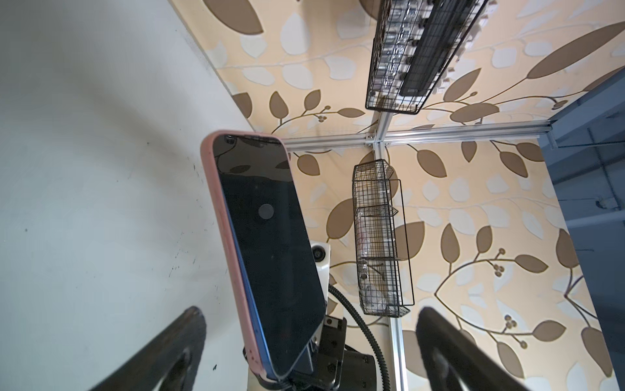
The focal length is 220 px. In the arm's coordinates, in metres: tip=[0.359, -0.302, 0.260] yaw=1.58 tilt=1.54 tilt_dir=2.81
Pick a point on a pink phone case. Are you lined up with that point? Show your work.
Pink phone case: pixel (220, 217)
Going straight down, the gripper lands: left of the image
Error right in the image ~ -0.007 m (measured in the arm's xy plane; from this camera angle, the point appears right of the landing spot)
Error up in the image ~ 0.053 m
Image right, in the arm's axes = (cos(yaw), sin(yaw)) = (cos(1.58), sin(1.58)) = (-0.009, 1.000)
Image up, in the arm's axes = (-sin(yaw), cos(yaw)) = (-1.000, -0.009)
Move = error right * image right + error up * image up = -0.007 * (-0.009, 1.000) + 0.053 * (-1.000, -0.009) = (-0.053, -0.007) m
Target = tip + move = (0.359, -0.302) + (-0.053, -0.007) = (0.306, -0.309) m
Length of the move = sqrt((-0.053)**2 + (-0.007)**2) = 0.053 m
Lined up (within 0.02 m)? 0.053 >= 0.02, so no
